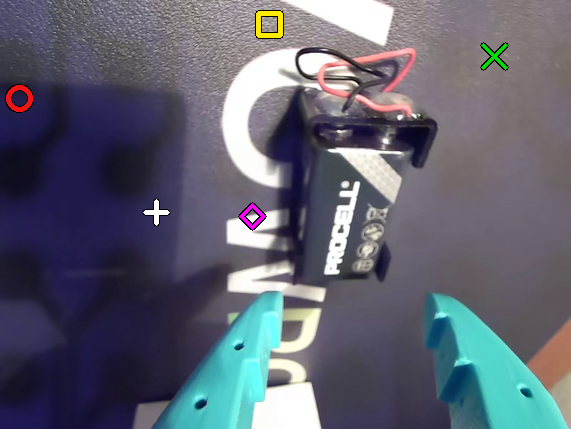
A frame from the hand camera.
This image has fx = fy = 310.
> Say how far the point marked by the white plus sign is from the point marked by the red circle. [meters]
0.060
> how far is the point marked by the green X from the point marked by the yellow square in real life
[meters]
0.088
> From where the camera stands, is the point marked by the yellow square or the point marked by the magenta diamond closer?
point marked by the yellow square
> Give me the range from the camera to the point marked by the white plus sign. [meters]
0.134
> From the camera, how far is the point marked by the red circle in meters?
0.106
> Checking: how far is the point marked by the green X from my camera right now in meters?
0.118
